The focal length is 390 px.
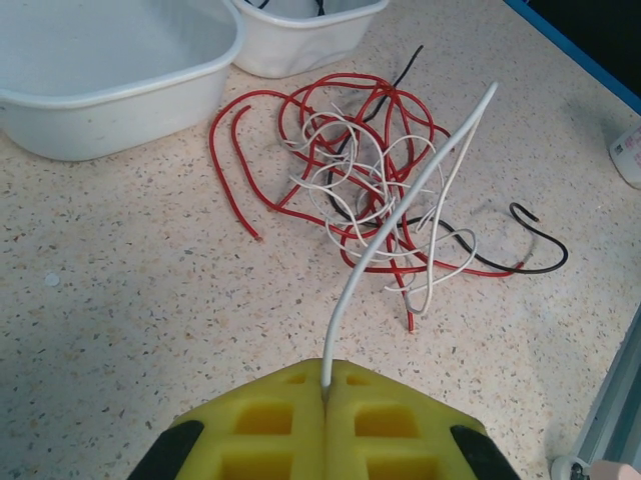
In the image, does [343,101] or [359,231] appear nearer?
[359,231]

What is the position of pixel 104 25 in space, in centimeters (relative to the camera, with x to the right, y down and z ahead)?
(-16.9, -16.8, 30.3)

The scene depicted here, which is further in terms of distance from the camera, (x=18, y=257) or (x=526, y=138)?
(x=526, y=138)

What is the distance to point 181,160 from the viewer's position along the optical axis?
26.9cm

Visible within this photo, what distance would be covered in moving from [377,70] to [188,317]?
298mm

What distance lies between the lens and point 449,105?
39.3 cm

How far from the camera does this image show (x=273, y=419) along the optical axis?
0.07 metres

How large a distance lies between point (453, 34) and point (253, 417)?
51.3cm

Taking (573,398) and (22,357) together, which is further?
(573,398)

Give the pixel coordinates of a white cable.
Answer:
(421, 175)

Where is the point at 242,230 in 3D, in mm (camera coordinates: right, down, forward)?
(-51, -6, 258)

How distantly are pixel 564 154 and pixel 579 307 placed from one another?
0.18 meters

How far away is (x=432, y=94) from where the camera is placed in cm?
39.4

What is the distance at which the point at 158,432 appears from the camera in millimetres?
191

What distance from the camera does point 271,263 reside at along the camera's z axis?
0.25 meters

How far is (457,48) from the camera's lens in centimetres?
45.2

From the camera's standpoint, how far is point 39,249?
0.21 m

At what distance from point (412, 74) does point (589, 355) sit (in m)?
0.30
